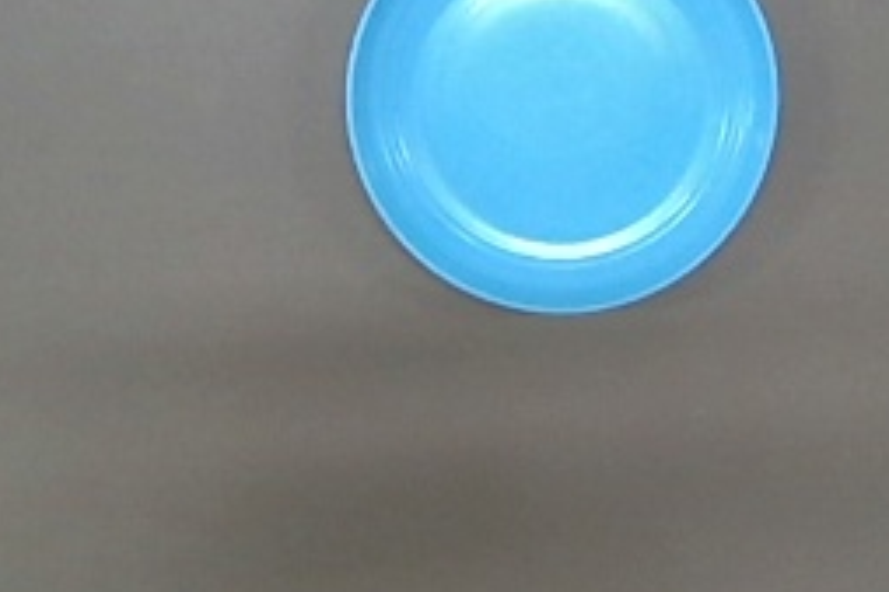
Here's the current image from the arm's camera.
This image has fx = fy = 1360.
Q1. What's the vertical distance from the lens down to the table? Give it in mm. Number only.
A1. 646

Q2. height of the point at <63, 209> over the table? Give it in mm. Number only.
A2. 0

